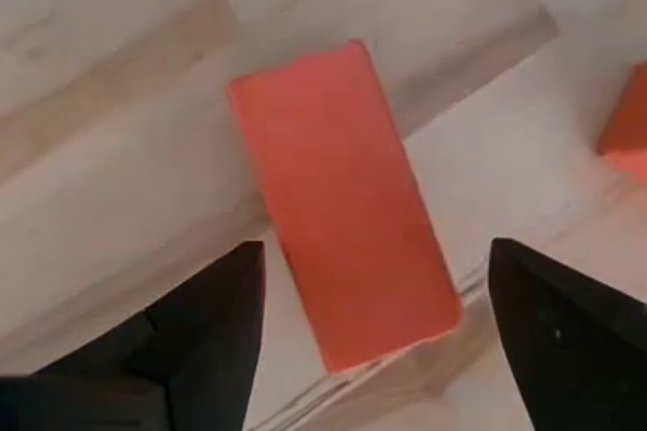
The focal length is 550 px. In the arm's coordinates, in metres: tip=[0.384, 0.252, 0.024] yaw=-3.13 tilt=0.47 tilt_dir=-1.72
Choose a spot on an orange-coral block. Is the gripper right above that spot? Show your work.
Orange-coral block: at (342, 206)
Where the gripper would land: (382, 261)
Error right in the picture ≈ -0.009 m
Error up in the picture ≈ 0.011 m
Picture right, in the arm's axes = (cos(yaw), sin(yaw)) = (cos(-3.13), sin(-3.13)) = (-1.000, -0.012)
Picture up, in the arm's axes = (-sin(yaw), cos(yaw)) = (0.012, -1.000)
Move = error right · picture right + error up · picture up = -0.009 · (-1.000, -0.012) + 0.011 · (0.012, -1.000) = (0.009, -0.011) m
Goal = tip + move = (0.384, 0.252) + (0.009, -0.011) = (0.393, 0.241) m
Length of the move = √(0.009² + (-0.011)²) = 0.014 m
Lined up (within 0.02 m)? 0.014 < 0.02, so yes
